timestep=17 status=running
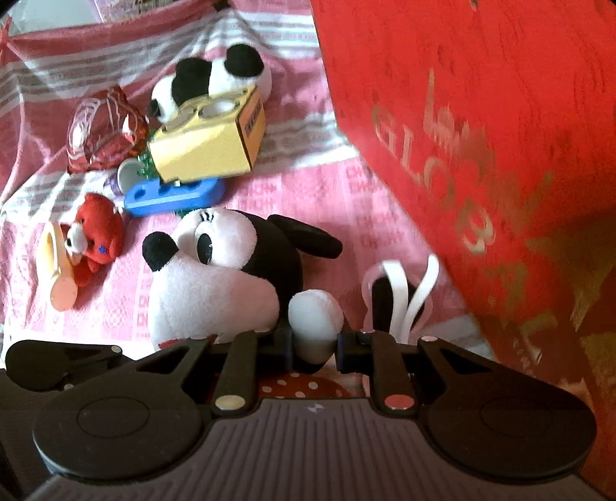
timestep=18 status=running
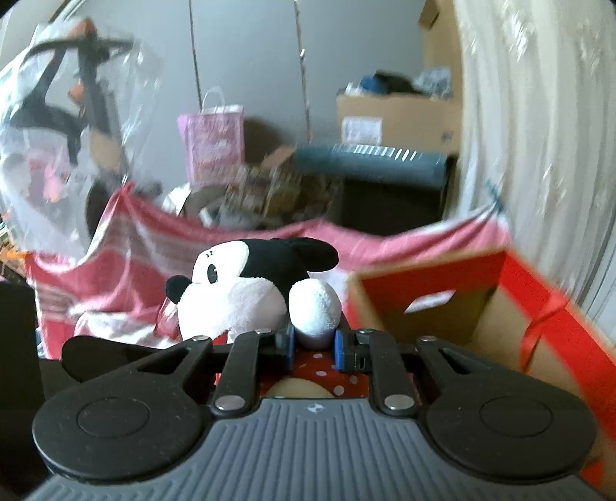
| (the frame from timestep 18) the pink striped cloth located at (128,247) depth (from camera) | 49.8cm |
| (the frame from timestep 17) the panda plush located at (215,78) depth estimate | 29.9cm |
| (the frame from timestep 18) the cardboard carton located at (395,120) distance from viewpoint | 56.2cm |
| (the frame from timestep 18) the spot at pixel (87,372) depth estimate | 10.7cm |
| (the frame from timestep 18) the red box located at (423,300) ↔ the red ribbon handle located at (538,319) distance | 18.1cm |
